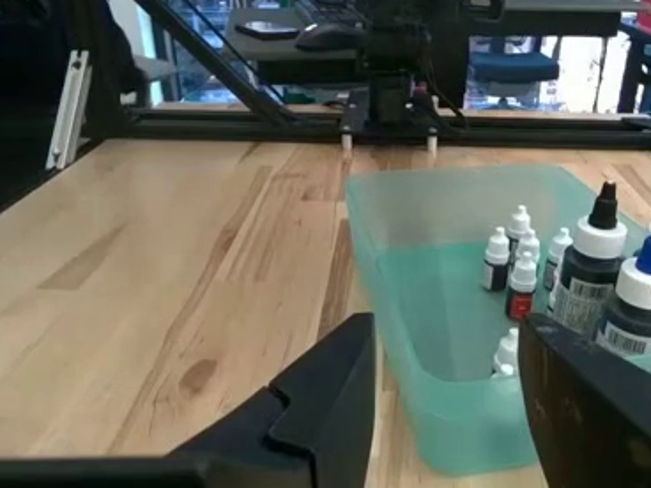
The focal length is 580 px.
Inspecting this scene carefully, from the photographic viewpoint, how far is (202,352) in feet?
1.22

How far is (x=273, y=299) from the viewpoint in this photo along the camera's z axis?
1.389ft

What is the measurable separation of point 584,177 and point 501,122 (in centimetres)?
17.6

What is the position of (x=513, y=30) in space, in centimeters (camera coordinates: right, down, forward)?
(33.9, -38.5, 99.7)

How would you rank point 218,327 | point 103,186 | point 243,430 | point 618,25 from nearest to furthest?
point 243,430
point 218,327
point 103,186
point 618,25

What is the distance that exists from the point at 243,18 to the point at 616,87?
2.67m

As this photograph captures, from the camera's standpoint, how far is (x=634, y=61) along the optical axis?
2770 mm

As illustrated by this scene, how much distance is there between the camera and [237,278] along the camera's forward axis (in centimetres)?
45.3

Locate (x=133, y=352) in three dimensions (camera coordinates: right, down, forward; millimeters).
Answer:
(-118, 68, 377)

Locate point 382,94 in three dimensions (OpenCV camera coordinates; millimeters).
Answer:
(72, -184, 702)

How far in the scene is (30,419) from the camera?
0.33 m

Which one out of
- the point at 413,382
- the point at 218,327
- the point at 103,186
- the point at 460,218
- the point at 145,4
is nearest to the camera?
the point at 413,382

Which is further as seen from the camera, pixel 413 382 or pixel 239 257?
pixel 239 257

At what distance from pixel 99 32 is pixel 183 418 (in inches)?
21.41

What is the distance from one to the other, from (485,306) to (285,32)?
2.420ft

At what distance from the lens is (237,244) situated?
50.0 cm

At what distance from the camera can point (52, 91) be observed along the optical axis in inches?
33.20

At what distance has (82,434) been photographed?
1.044ft

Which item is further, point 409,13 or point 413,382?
point 409,13

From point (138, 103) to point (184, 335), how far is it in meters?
0.51

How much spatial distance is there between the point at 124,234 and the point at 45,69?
0.45m

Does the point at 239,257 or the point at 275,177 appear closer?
the point at 239,257

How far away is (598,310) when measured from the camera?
30.8 centimetres
